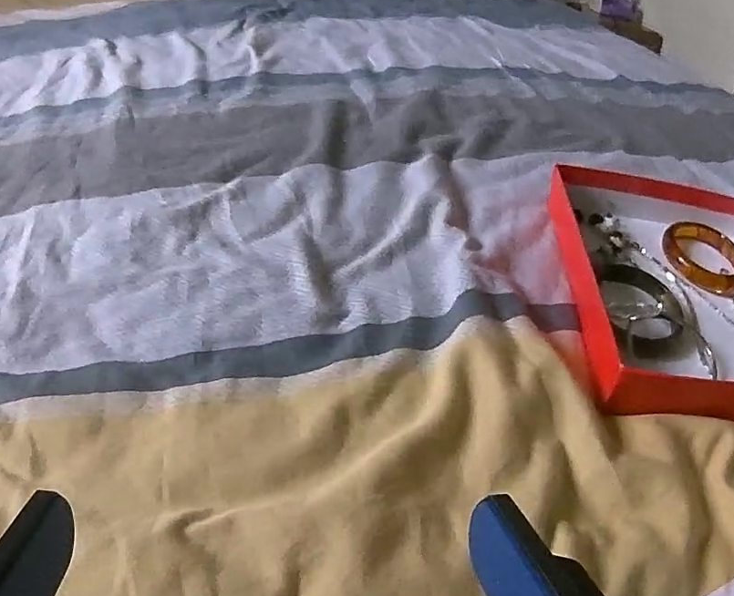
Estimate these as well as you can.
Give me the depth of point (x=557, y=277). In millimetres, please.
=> 360 mm
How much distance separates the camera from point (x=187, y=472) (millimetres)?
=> 226 mm
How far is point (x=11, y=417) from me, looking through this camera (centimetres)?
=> 23.9 cm
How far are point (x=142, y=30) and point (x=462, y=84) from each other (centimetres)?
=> 60.0 cm
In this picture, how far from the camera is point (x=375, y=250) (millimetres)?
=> 364 mm
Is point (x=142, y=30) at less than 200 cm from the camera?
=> yes
